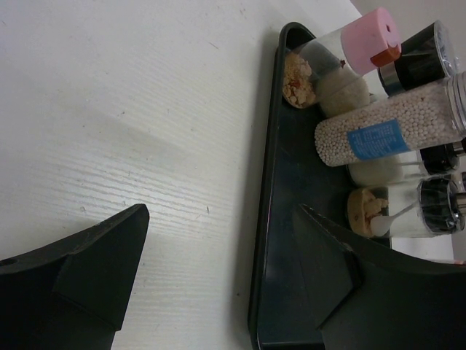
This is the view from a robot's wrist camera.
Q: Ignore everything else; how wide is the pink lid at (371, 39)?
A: About 5.1cm.
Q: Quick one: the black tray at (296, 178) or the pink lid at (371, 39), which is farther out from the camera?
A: The black tray.
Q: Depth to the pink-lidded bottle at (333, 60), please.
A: About 26.4cm.
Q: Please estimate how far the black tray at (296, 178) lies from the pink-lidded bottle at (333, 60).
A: About 12.0cm.
